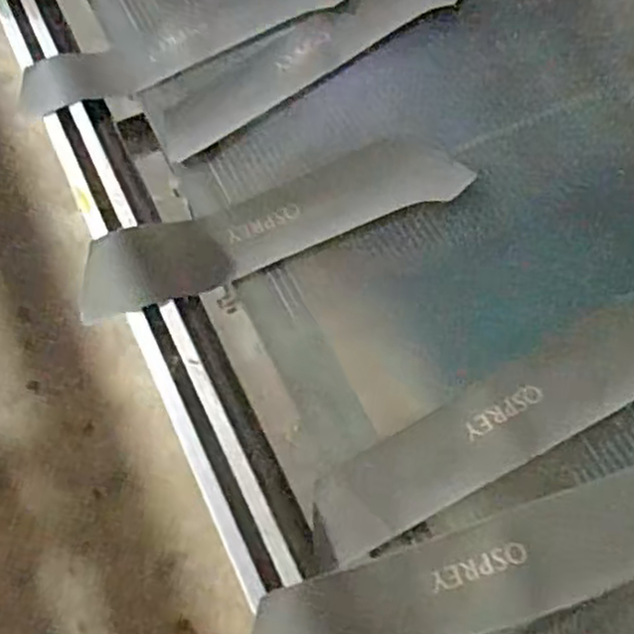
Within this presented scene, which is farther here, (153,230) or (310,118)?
(310,118)

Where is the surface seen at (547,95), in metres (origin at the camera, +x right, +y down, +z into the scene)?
(0.276, -0.266, 0.907)

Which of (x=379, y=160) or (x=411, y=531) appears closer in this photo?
(x=411, y=531)

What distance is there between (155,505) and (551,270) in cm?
92.6

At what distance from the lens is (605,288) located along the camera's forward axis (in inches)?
30.18

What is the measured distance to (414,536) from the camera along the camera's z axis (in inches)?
26.77

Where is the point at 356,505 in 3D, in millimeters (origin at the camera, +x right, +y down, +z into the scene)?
(37, 177, 689)

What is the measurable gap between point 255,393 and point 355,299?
155mm

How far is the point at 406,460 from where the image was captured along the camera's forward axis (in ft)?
2.330

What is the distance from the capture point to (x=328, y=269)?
32.48 inches

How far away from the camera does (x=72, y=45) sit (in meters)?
0.983

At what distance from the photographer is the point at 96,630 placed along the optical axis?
127.0 centimetres

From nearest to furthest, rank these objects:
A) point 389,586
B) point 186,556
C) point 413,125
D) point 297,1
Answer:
1. point 389,586
2. point 413,125
3. point 297,1
4. point 186,556

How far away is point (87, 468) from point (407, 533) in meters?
0.945

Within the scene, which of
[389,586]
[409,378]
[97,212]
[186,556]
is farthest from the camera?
[186,556]

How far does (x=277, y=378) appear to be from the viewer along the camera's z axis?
0.745m

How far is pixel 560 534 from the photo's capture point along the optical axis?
0.674 m

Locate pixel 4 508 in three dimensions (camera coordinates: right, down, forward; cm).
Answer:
(-62.8, 38.5, 145.7)

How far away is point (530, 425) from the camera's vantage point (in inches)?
28.37

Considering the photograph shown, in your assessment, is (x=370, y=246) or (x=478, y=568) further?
(x=370, y=246)

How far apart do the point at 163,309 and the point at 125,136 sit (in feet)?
0.888

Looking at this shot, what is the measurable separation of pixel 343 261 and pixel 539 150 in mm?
266

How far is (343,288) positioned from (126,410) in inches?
31.91
